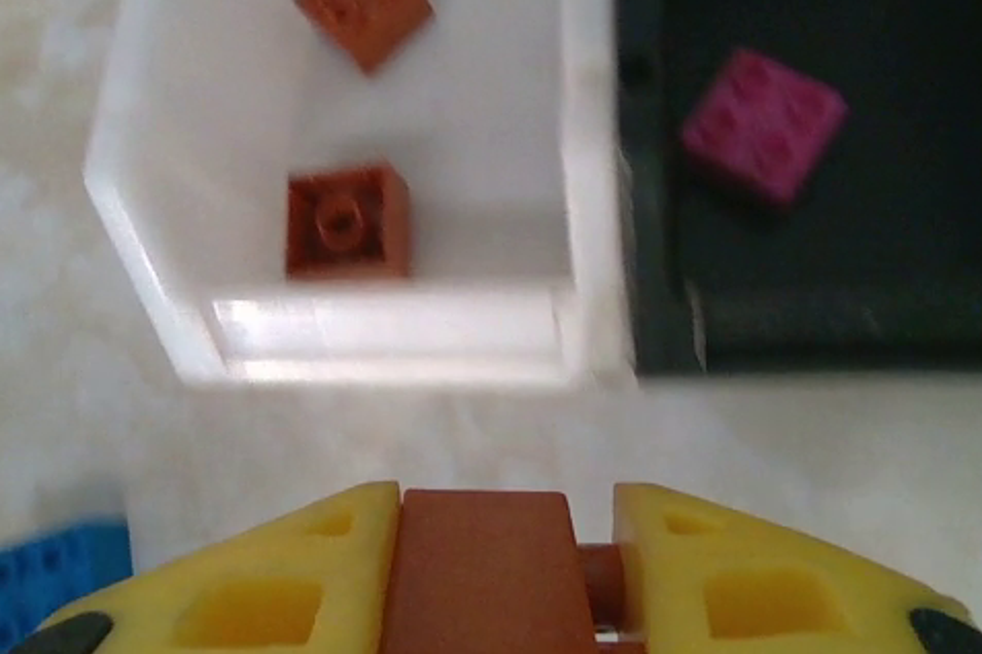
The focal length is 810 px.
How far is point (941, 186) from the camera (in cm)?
21.6
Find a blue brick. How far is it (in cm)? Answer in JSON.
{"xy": [62, 564], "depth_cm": 21.8}
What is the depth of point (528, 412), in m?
0.226
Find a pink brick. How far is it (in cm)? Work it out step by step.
Pixel: (762, 126)
Opposite edges: (708, 92), (818, 157)
Apparent size = √((818 − 708)² + (157 − 92)²) = 128 px
Physical size ≈ 3.3 cm
Distance from the camera = focal length × physical size ÷ apparent size = 810 × 3.3 ÷ 128 = 20.9 cm
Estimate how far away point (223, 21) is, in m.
0.229
